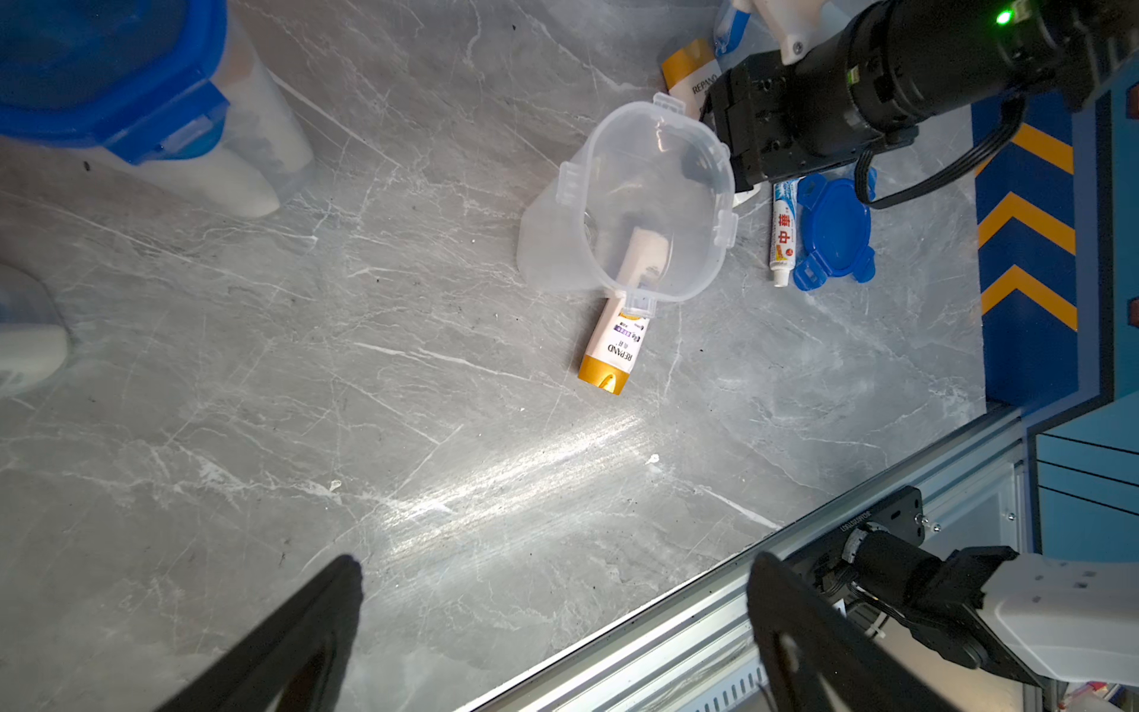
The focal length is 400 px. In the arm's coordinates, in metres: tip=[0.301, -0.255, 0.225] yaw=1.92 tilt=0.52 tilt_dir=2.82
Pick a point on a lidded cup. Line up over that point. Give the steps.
Lidded cup: pixel (154, 105)
Going straight down, the gripper lands at: (462, 404)
Gap right in the image ≈ -0.099 m
Gap up in the image ≈ 0.115 m
Image right, in the arm's axes = (cos(yaw), sin(yaw)) = (cos(1.92), sin(1.92)) = (-0.342, 0.940)
Image up, in the arm's axes = (-sin(yaw), cos(yaw)) = (-0.940, -0.342)
Move = gap right × image right + gap up × image up = -0.099 × (-0.342, 0.940) + 0.115 × (-0.940, -0.342) = (-0.074, -0.132) m
New position = tip + move = (0.301, -0.255) + (-0.074, -0.132) = (0.227, -0.387) m
Distance to move = √((-0.074)² + (-0.132)²) = 0.151 m
Lined up before moving (within 0.02 m)? 0.151 ≥ 0.02, so no
